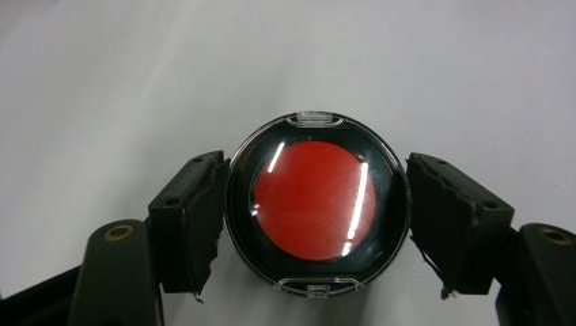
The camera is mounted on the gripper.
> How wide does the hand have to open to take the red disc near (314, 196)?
34 millimeters
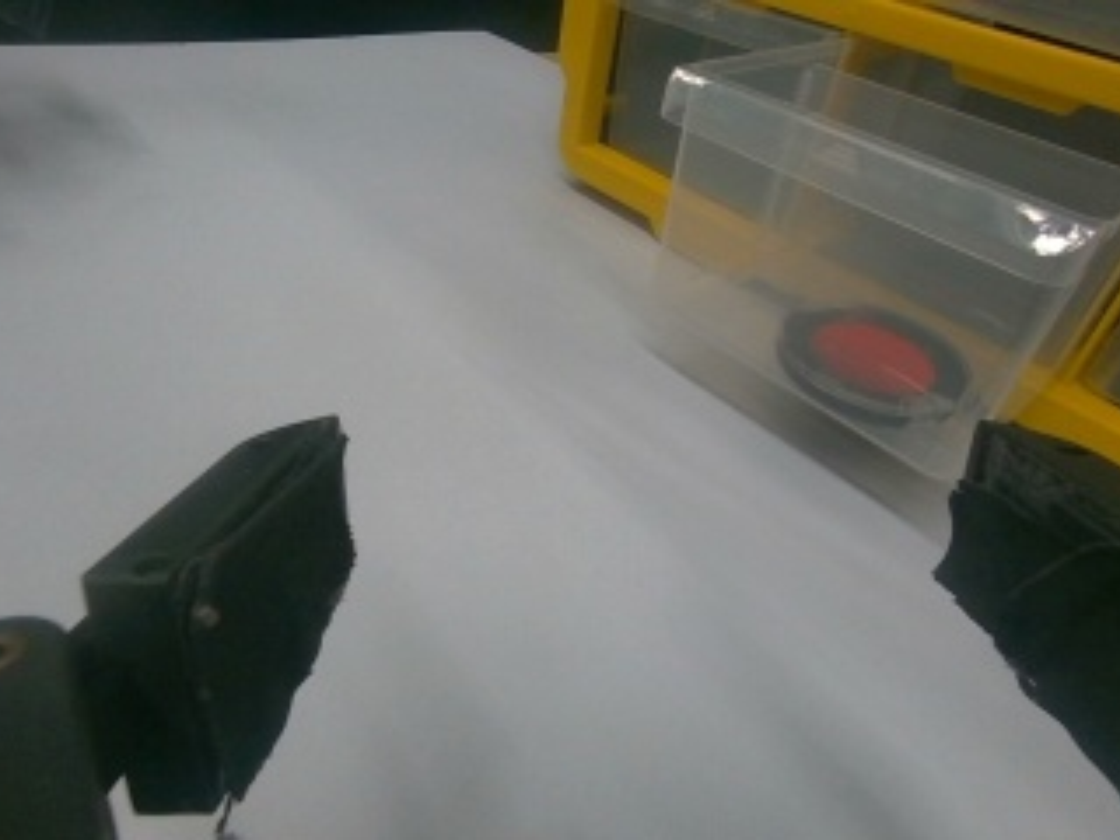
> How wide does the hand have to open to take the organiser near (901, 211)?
116 millimeters
